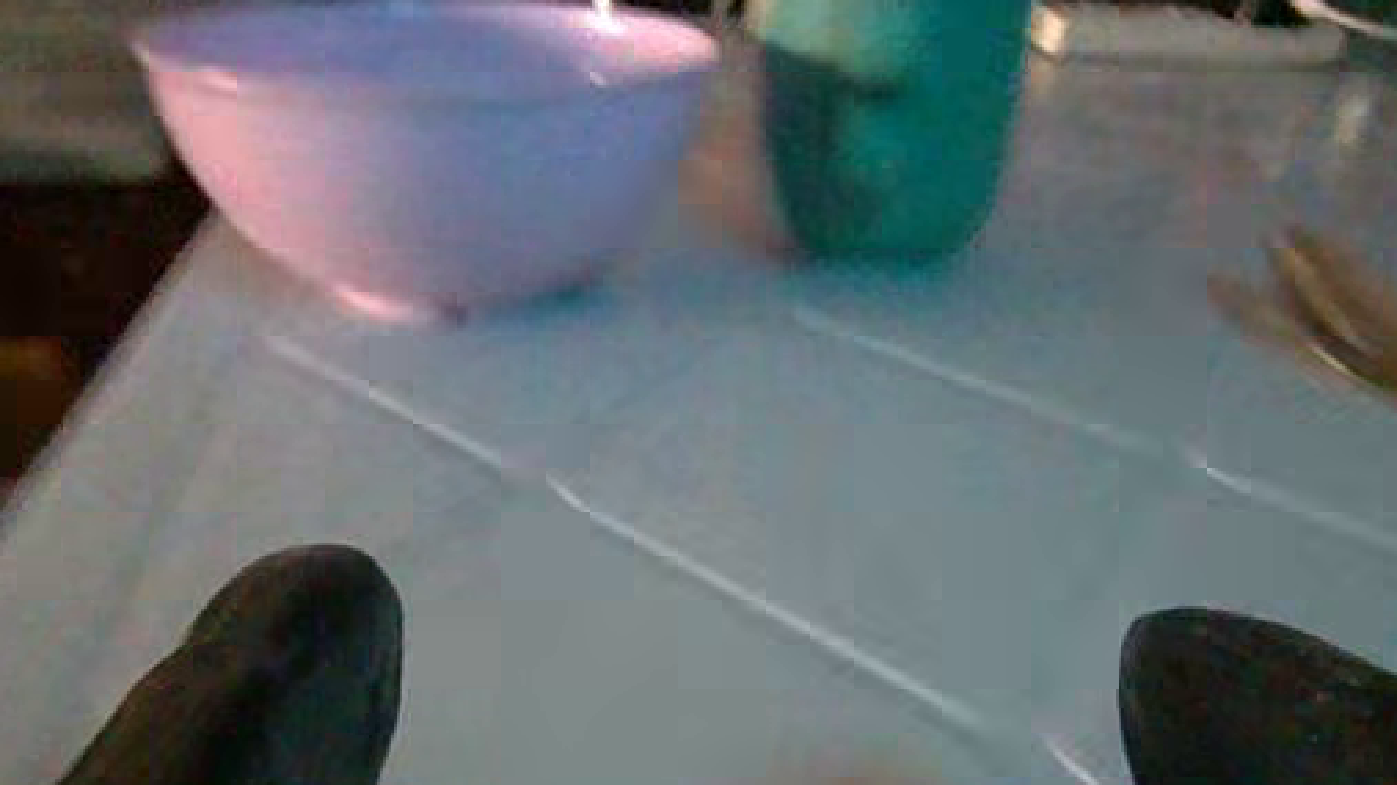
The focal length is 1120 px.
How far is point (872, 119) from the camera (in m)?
0.282
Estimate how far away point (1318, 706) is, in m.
0.076
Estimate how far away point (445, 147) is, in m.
0.229
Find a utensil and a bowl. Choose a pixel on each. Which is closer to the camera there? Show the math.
Utensil: at (1335, 315), depth ≈ 27.6 cm
Bowl: at (436, 155), depth ≈ 23.1 cm
Depths: 23.1 < 27.6
Closer to the camera: bowl
